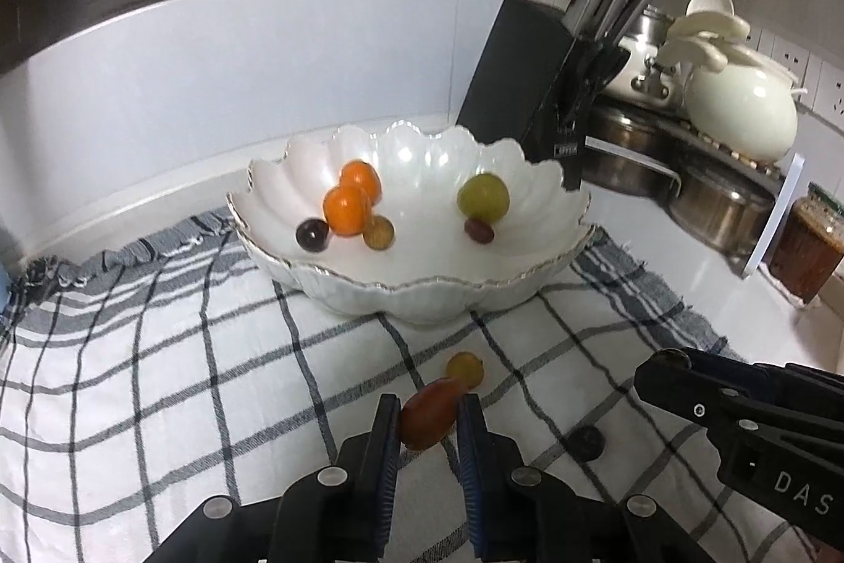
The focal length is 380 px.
(1) need width of the green fruit at (482, 199)
[centimetres]
Solution: 4.6 centimeters
(2) Find the distance between the bowl and the camera. [centimetres]
Solution: 18.6 centimeters
(3) I want to know how far the green fruit at (482, 199) is from the camera. [centimetres]
Solution: 32.4 centimeters
(4) Between the green fruit at (482, 199) and the bowl at (451, 285), how far is it, in centimetres?
Solution: 16.6 centimeters
